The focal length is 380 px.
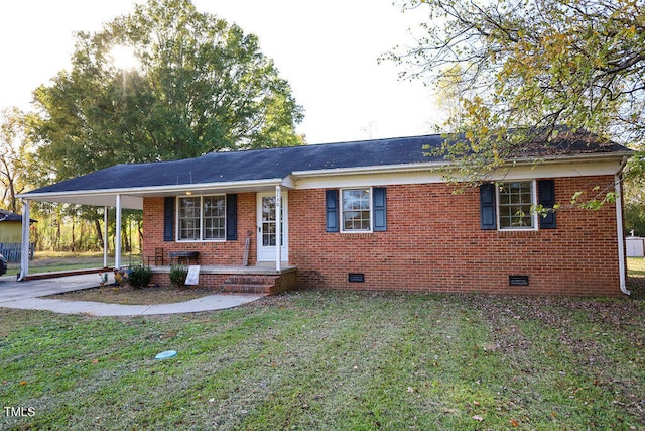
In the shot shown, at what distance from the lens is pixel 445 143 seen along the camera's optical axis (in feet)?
19.9

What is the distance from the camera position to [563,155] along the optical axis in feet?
25.5

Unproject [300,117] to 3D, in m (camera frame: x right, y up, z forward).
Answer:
(-1.57, 7.10, 27.28)

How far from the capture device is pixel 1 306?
755 centimetres

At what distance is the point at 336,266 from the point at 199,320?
419 cm

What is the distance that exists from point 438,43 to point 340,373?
5330 millimetres

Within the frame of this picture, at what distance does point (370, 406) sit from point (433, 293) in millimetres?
6147

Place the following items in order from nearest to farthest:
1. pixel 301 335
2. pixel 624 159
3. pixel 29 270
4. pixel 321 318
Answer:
pixel 301 335 → pixel 321 318 → pixel 624 159 → pixel 29 270

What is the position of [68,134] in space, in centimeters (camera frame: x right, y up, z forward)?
(-1431, 453, 2111)

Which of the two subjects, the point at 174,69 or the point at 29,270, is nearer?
the point at 29,270

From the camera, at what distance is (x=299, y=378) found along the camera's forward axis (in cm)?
362

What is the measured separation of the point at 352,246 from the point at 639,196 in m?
16.6

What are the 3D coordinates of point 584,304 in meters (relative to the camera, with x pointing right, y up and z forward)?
(4.97, -1.69, 7.13)

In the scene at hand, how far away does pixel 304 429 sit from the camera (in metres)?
2.68

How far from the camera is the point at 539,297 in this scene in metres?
8.01

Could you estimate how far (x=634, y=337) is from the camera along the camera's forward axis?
4.89 m

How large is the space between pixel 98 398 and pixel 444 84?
6751mm

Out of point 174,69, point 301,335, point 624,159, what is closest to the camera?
point 301,335

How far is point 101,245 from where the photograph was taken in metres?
30.2

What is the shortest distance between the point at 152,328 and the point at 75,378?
1970mm

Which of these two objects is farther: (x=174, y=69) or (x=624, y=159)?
(x=174, y=69)

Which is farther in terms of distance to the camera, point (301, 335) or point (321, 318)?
point (321, 318)

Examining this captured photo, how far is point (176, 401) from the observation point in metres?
3.13
